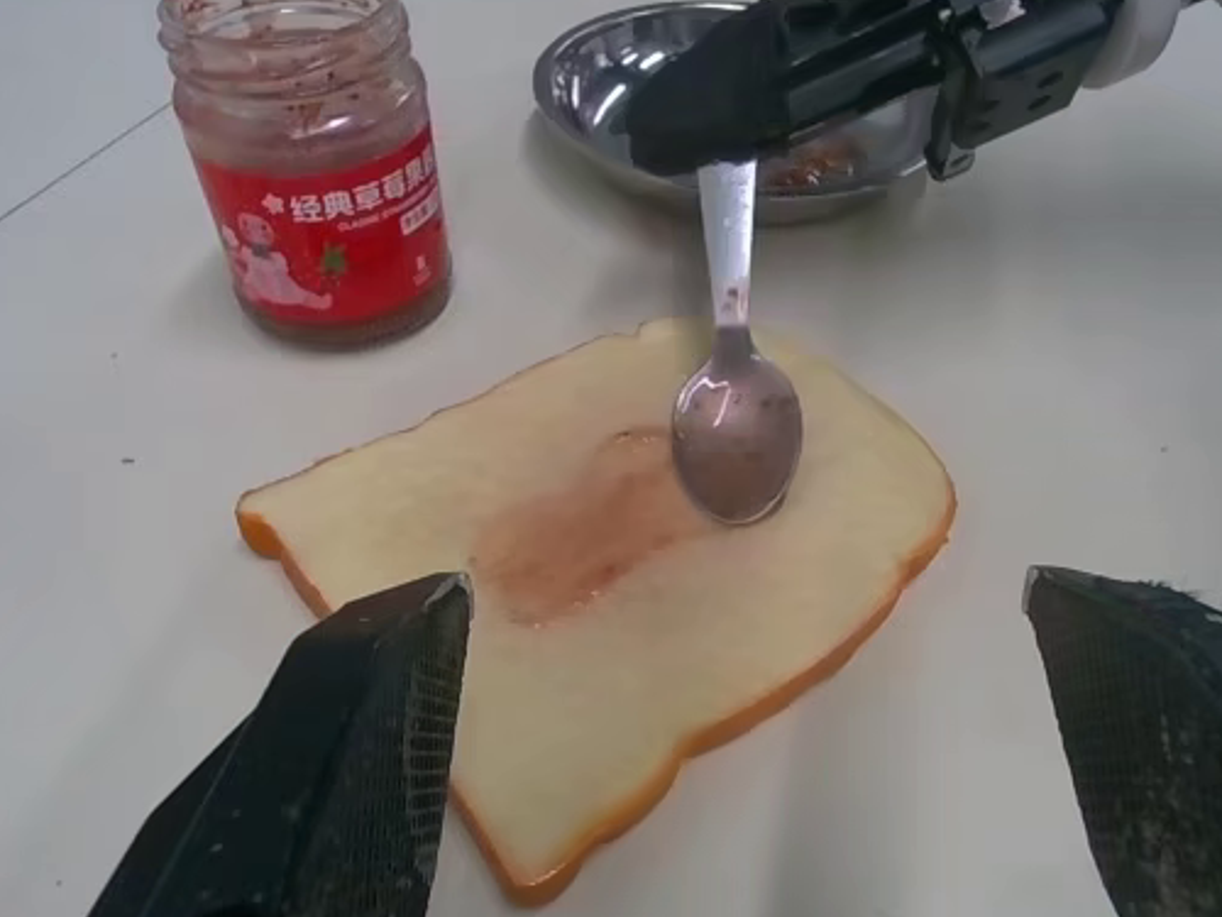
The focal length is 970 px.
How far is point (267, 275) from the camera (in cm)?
23.5
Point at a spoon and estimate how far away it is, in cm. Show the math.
Pixel: (731, 390)
Edges: (736, 162), (736, 524)
Span in pixels = 524 − 162 = 362 px
Physical span ≈ 8.3 cm
Distance from the camera = focal length × physical span / span in pixels = 970 × 8.3 / 362 = 22.2 cm
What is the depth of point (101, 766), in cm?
17.5
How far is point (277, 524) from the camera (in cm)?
19.9
